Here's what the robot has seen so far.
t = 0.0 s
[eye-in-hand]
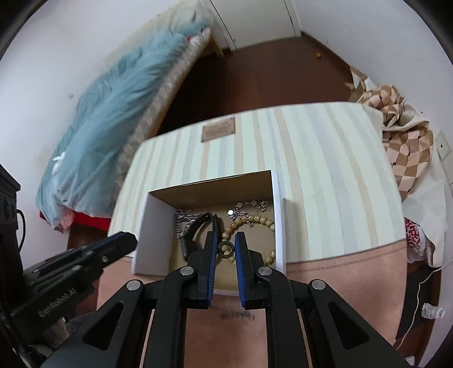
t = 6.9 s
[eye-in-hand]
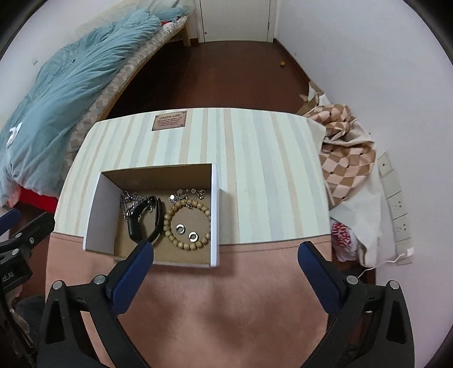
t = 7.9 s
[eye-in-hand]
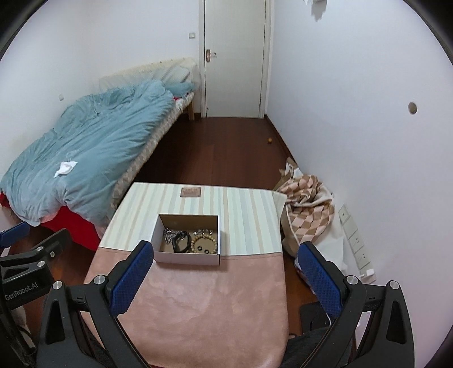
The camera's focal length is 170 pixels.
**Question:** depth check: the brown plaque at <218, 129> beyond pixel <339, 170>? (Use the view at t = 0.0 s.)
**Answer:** yes

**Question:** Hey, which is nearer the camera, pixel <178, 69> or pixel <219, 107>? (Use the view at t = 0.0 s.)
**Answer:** pixel <178, 69>

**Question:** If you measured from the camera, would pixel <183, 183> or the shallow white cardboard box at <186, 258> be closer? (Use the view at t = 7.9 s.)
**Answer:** shallow white cardboard box at <186, 258>

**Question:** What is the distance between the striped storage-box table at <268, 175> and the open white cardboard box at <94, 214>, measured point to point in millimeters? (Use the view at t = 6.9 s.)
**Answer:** 276

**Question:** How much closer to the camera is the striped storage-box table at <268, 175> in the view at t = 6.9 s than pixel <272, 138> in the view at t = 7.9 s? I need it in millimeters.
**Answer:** 1683

